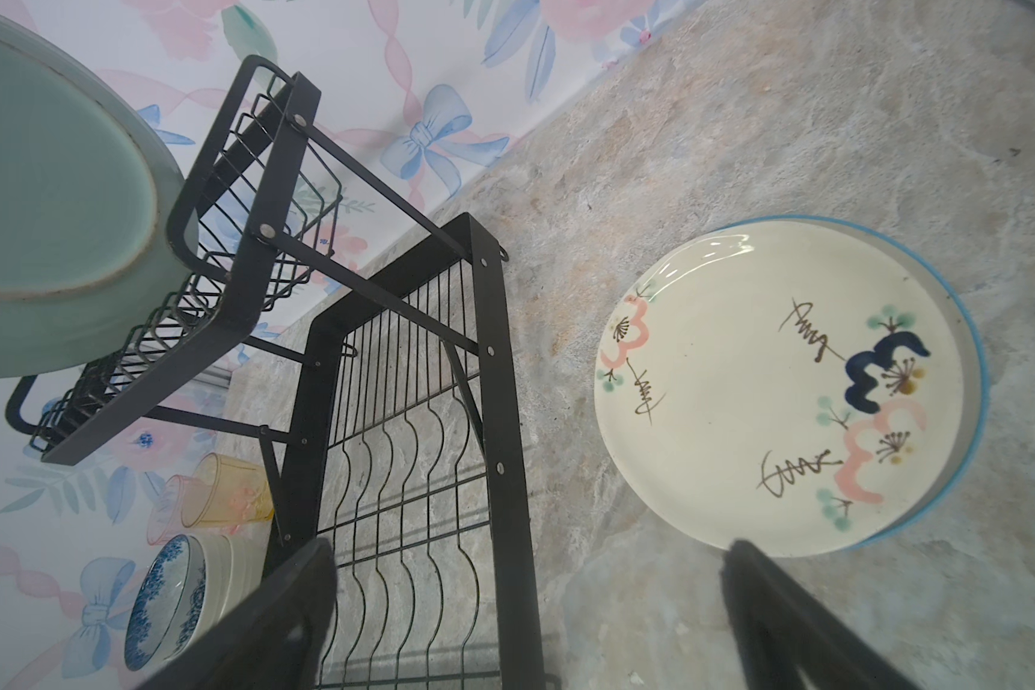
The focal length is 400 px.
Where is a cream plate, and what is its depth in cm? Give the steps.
Pixel: (791, 392)
Opposite edges: (748, 223), (830, 550)
Size in the image = √((830 − 748)² + (550 − 223)²) = 337 px
Real size ≈ 19.7 cm
Distance from the camera = focal length × real size ÷ size in the image = 400 × 19.7 ÷ 337 = 23.4 cm
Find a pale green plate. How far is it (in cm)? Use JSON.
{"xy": [81, 171], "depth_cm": 22.5}
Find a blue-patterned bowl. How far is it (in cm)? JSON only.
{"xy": [181, 603], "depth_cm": 41.5}
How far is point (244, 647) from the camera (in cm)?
6.5
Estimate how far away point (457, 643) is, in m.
0.331
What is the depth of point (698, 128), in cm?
37.8
